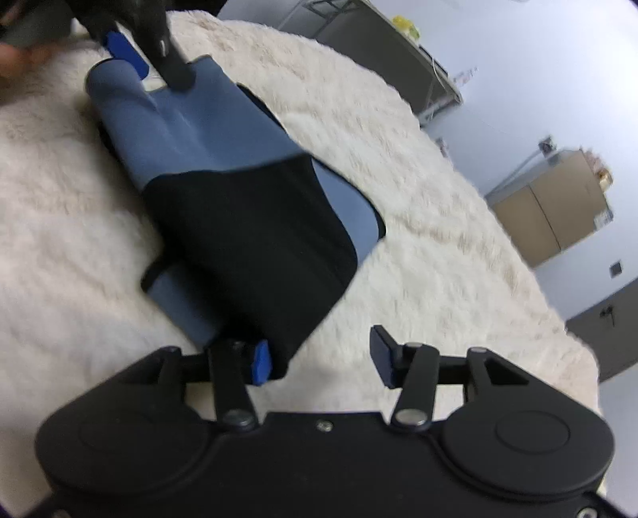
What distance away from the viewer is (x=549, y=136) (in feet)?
3.94

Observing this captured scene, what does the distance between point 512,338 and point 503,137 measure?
135.5cm

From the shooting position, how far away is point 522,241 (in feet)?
3.85

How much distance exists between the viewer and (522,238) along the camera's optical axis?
45.98 inches

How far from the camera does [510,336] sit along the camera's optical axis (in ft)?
1.64

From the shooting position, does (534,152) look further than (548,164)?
Yes

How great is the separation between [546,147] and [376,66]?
109.5 cm

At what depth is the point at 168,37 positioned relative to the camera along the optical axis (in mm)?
119

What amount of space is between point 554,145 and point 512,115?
0.30 meters

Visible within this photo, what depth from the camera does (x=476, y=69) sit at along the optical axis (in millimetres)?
1237

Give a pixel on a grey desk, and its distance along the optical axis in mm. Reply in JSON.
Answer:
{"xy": [383, 52], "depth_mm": 1407}

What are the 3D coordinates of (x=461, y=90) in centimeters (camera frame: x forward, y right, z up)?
(133.1, 75.4, 97.6)

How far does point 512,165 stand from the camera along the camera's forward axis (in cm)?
137.7

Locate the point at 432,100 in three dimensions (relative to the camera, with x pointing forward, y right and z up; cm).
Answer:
(117.5, 49.2, 76.8)

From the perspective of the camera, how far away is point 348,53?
1494 mm

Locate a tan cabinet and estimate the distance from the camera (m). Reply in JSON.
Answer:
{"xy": [558, 203], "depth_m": 1.018}

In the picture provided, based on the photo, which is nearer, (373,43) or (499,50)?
(499,50)

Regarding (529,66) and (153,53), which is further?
(529,66)

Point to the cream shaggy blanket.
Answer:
[419,207]

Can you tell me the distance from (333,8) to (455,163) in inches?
48.15
